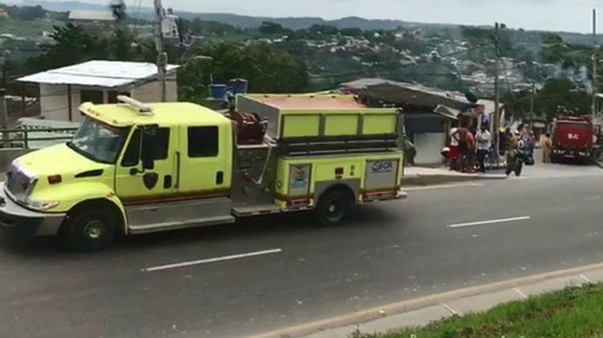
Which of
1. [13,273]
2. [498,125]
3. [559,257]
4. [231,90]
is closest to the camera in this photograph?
[13,273]

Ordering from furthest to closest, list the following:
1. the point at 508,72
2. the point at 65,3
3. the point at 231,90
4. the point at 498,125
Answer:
the point at 508,72, the point at 65,3, the point at 498,125, the point at 231,90

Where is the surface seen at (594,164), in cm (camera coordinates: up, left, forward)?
(22, -1464, 3794)

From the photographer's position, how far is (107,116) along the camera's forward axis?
11.2m

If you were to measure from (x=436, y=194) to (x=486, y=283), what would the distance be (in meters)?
6.93

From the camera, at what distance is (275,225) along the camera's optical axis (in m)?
13.0

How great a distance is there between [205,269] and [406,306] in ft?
9.48

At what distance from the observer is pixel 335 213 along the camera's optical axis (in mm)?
13180

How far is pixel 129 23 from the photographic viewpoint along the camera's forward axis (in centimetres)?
3603

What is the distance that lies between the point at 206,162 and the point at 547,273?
526cm

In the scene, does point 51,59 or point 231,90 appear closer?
point 231,90

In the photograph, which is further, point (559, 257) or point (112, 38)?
point (112, 38)

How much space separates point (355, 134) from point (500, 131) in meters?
25.1

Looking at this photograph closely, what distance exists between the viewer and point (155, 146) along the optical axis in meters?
11.0

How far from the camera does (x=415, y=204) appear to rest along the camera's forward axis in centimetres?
1564

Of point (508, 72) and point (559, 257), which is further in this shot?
point (508, 72)

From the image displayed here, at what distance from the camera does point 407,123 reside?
31.7 meters

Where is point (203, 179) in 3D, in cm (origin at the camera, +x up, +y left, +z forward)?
(-15, 147, 1142)

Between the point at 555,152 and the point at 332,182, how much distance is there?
27.8 m

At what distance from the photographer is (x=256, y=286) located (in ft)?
31.8

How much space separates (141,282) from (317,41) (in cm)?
4534

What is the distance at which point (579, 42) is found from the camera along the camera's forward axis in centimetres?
6431

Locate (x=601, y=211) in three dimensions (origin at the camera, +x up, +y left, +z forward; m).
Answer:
(-0.92, -6.54, 16.53)
